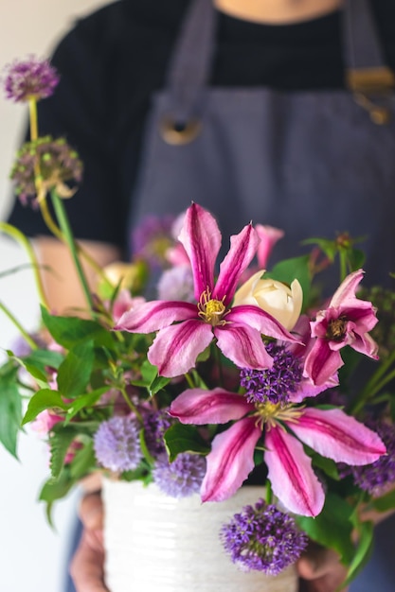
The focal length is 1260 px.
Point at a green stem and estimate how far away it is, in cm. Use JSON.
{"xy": [71, 245], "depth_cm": 86.4}
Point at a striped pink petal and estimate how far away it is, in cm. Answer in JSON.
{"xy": [201, 246], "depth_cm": 73.4}
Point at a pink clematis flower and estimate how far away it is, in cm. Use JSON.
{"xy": [278, 445], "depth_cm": 75.2}
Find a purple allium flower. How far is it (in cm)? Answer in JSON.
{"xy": [262, 539], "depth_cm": 74.1}
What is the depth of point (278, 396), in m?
0.725
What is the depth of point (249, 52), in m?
1.346
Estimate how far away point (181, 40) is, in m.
1.346
